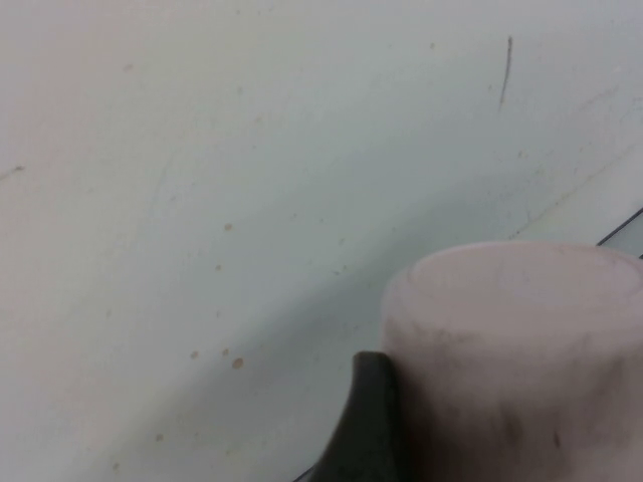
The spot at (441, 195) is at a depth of 251 mm.
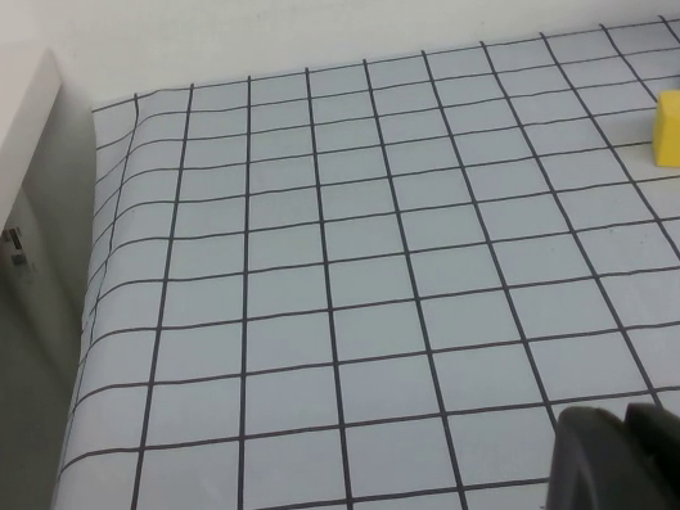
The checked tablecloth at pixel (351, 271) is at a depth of 489 mm.
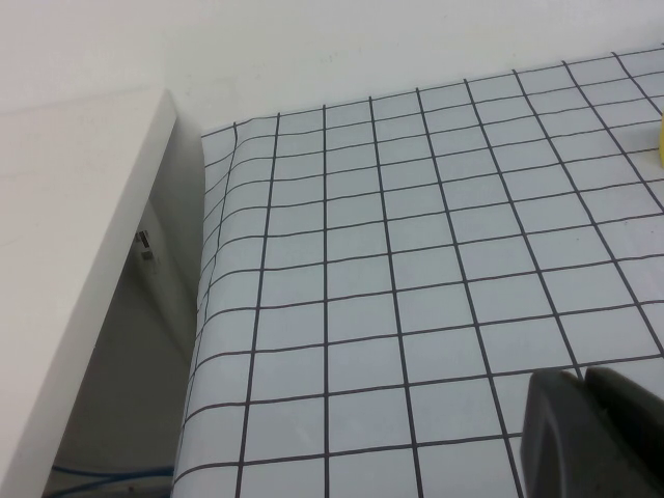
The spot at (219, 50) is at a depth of 671 mm.
